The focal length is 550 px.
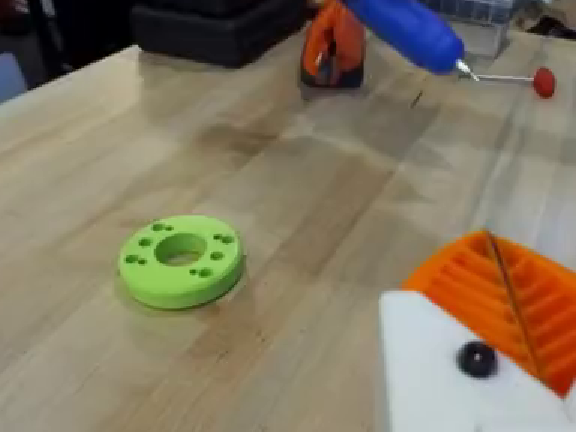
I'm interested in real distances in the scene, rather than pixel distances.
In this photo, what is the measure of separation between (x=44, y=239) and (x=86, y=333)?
120 millimetres

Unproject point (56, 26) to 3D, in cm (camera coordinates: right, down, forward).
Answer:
(-100.8, -83.3, 257.6)

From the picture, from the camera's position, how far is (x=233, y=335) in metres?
0.374

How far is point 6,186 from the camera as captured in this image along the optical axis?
0.531 meters

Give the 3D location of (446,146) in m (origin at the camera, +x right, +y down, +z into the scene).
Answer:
(0.170, -0.075, 0.574)

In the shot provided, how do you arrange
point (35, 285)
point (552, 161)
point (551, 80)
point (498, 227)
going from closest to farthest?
1. point (35, 285)
2. point (498, 227)
3. point (552, 161)
4. point (551, 80)

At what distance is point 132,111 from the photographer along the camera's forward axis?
649mm

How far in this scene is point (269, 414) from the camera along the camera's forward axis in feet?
1.061

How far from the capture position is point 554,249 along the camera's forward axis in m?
0.429

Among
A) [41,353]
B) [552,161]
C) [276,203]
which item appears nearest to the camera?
[41,353]

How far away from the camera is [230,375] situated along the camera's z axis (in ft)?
1.142

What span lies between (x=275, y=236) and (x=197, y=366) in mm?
139

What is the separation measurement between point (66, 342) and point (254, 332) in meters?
0.121

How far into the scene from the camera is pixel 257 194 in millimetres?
511

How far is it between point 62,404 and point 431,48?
1.241 feet

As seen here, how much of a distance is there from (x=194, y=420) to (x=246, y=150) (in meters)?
0.313

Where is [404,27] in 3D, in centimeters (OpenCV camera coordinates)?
(10.0, -16.2, 46.6)

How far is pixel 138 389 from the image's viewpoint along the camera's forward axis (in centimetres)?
34.4

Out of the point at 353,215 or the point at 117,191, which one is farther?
the point at 117,191

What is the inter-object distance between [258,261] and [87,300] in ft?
0.406

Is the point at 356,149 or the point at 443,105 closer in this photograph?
the point at 356,149

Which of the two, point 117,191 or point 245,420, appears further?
point 117,191

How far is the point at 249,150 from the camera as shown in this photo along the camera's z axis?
575 mm
